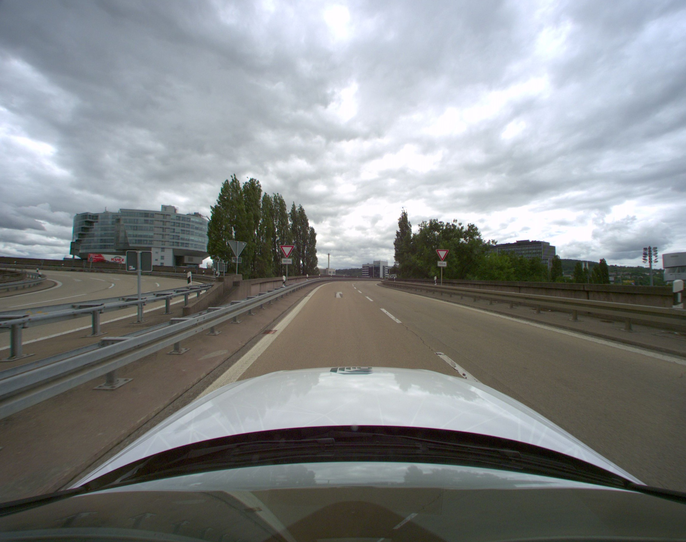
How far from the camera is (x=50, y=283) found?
26782 mm

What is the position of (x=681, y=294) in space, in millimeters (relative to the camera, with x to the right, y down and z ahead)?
(7568, 566, 5824)

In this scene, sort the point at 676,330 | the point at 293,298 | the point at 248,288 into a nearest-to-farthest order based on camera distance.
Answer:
the point at 676,330
the point at 248,288
the point at 293,298

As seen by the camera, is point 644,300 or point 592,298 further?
point 592,298

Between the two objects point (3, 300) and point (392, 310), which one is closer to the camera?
point (392, 310)

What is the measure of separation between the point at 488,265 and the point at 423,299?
48.4 feet

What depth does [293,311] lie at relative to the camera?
32.3 ft

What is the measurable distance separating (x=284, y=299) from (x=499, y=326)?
9379mm

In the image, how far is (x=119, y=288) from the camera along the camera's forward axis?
71.8 ft

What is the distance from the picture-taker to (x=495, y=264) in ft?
80.2

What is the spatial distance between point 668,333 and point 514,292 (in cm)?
584

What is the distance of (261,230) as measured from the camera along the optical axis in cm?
4345

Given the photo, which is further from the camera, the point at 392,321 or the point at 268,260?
the point at 268,260

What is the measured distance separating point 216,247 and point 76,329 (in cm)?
2871

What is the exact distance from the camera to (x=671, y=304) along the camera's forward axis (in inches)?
199

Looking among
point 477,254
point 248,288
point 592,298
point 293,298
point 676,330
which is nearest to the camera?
point 676,330

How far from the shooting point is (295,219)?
2336 inches

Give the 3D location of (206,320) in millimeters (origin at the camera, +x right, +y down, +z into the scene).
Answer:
(-2744, 970, 4992)

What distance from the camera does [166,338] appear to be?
379cm

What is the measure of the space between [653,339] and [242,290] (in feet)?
37.3

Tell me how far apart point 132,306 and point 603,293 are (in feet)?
43.0

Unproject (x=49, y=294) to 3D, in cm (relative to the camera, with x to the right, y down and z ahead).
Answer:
(-2043, 170, 1758)

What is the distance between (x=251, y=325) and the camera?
6.99 m
